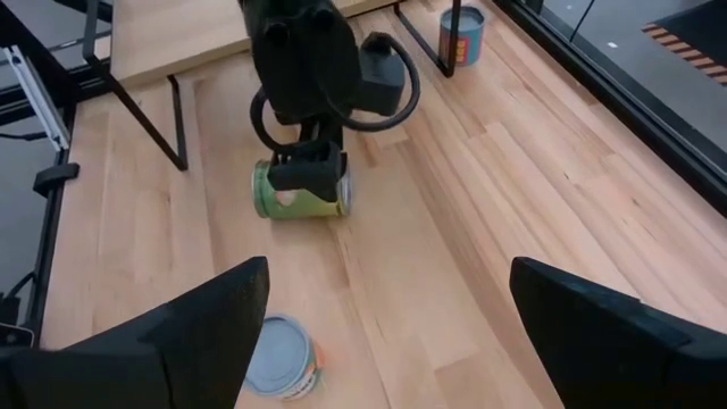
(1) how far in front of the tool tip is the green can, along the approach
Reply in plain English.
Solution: Moving straight along its axis, the tool tip reaches the level of the green can after 27.7 centimetres.
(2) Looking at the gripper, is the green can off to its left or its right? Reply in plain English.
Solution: Relative to the end effector, the green can falls on the left.
